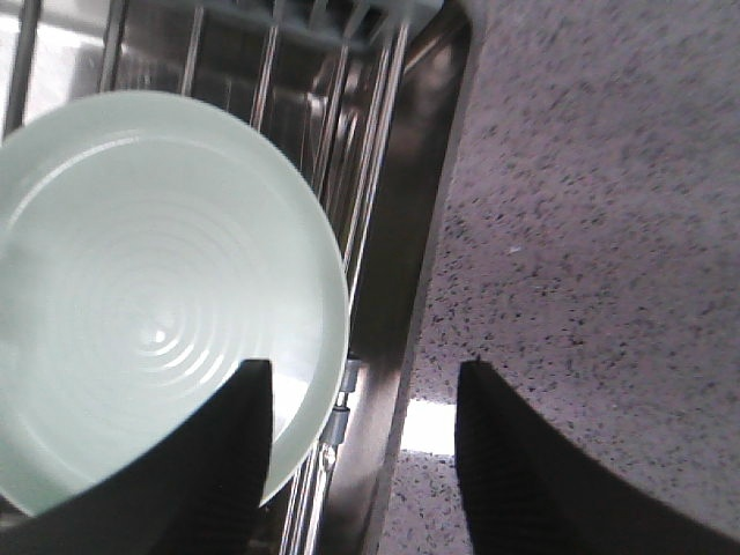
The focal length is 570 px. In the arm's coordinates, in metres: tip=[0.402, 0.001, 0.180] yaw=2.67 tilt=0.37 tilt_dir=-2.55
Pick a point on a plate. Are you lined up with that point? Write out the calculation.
Plate: at (170, 253)
Spot straight below the gripper: (310, 319)
Offset right in the picture ≈ -0.059 m
Offset up in the picture ≈ 0.027 m
Picture right, in the arm's axes = (cos(yaw), sin(yaw)) = (cos(2.67), sin(2.67)) = (-0.891, 0.454)
Picture up, in the arm's axes = (-sin(yaw), cos(yaw)) = (-0.454, -0.891)
Move = offset right * picture right + offset up * picture up = -0.059 * (-0.891, 0.454) + 0.027 * (-0.454, -0.891) = (0.040, -0.051) m
Goal = tip + move = (0.402, 0.001) + (0.040, -0.051) = (0.442, -0.050) m
Length of the move = sqrt(0.040^2 + (-0.051)^2) = 0.065 m
Lined up (within 0.02 m)? 0.065 >= 0.02, so no
